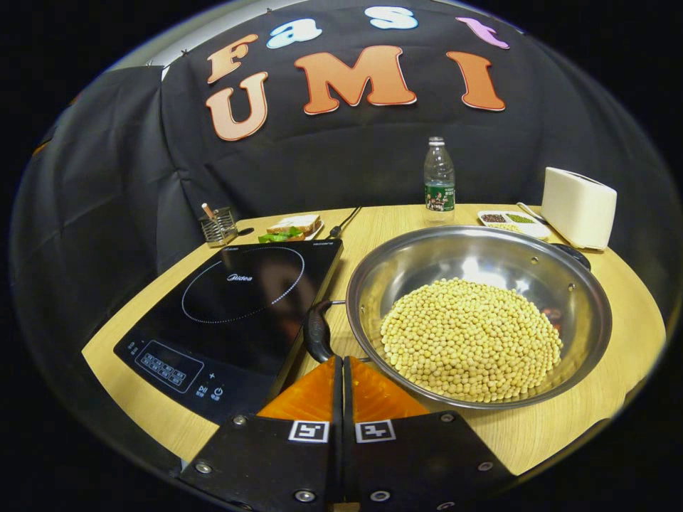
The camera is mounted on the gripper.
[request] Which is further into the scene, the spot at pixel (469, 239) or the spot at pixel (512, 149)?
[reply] the spot at pixel (512, 149)
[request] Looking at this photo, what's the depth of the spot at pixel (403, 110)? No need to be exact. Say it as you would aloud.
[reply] twenty-one inches
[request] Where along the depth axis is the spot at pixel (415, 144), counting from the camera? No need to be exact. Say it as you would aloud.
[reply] twenty-three inches
